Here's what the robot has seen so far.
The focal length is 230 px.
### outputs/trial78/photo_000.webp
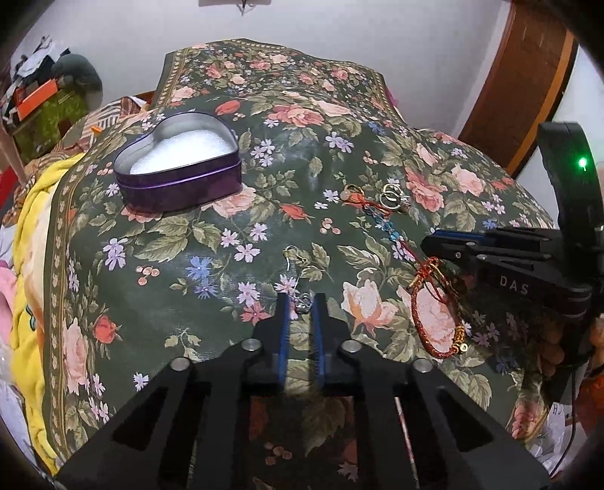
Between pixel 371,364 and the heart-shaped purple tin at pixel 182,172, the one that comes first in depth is pixel 371,364.
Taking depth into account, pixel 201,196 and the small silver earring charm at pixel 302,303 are 99 millimeters apart.
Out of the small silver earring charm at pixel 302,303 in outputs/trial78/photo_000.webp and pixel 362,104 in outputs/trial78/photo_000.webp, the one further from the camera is pixel 362,104 in outputs/trial78/photo_000.webp.
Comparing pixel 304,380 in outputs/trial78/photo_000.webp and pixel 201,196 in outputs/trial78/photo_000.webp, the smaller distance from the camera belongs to pixel 304,380 in outputs/trial78/photo_000.webp.
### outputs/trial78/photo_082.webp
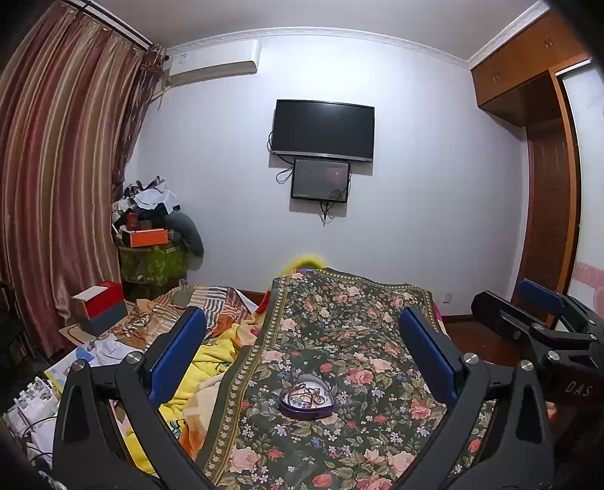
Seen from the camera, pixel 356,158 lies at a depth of 1515 millimeters.
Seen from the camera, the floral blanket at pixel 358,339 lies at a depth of 615 millimeters.
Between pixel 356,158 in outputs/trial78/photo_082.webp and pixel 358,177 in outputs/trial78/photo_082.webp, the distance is 146 millimeters.
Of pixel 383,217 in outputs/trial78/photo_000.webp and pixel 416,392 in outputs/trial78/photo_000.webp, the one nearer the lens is pixel 416,392 in outputs/trial78/photo_000.webp.
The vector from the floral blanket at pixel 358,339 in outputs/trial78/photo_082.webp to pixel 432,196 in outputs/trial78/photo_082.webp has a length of 1435 millimeters.
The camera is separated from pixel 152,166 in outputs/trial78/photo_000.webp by 139 millimeters.
